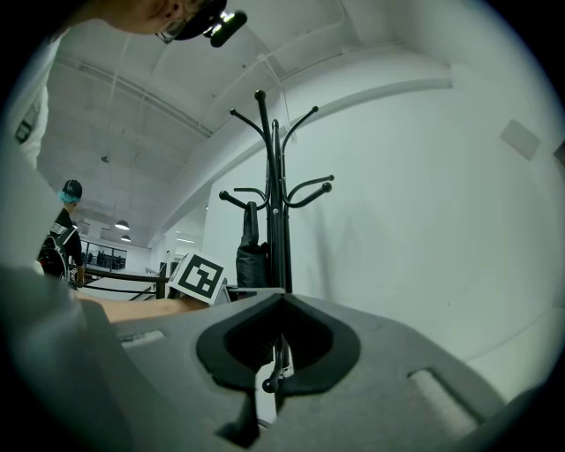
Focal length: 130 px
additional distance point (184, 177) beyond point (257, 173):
144.3 cm
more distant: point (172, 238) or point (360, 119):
point (172, 238)
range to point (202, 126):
197.5 cm
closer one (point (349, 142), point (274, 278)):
point (274, 278)
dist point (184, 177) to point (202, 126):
116.0 cm
